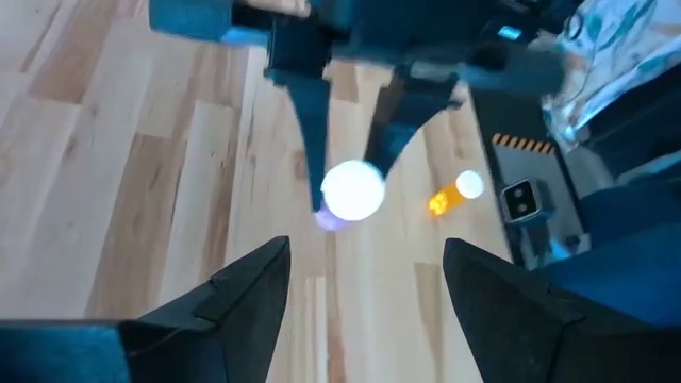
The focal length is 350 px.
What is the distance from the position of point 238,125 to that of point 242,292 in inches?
12.00

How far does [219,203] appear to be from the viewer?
307mm

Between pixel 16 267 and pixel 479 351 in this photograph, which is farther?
pixel 16 267

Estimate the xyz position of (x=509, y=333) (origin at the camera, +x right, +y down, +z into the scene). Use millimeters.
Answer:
(36, 30, 74)

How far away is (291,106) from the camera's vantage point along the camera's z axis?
15.00 inches

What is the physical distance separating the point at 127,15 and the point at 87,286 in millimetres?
274

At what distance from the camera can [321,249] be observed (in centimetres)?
32.7

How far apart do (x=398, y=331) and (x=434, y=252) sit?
9.6 centimetres

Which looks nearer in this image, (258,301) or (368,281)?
(258,301)

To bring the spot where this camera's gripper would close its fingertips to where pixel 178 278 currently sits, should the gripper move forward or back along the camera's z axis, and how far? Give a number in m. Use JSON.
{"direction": "forward", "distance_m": 0.161}

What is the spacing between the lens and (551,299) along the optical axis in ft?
0.221

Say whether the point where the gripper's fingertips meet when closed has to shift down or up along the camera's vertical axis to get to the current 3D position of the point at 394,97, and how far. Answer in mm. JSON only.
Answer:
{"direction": "up", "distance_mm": 70}

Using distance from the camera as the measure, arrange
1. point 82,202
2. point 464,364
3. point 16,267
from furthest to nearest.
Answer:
point 464,364 → point 82,202 → point 16,267

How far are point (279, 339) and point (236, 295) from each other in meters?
0.238

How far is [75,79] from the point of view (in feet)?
0.994

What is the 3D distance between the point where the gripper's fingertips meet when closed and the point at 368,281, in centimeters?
23.2

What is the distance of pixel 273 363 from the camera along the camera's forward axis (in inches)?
10.73

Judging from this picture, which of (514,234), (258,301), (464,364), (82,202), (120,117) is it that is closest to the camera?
(258,301)

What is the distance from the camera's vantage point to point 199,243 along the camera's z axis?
287mm

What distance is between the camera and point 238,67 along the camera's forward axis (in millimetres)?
377

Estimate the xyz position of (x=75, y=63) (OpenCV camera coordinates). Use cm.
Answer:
(-24.3, -11.9, 30.9)

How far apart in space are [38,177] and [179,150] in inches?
4.02

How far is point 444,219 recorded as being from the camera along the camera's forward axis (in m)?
0.398

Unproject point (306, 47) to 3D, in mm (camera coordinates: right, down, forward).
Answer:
(-17, -69, 161)

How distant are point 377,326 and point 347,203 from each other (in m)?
0.195

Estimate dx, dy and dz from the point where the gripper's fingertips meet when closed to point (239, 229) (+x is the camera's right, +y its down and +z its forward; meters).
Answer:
(-0.101, 0.012, 0.195)

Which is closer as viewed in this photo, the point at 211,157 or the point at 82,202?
the point at 82,202
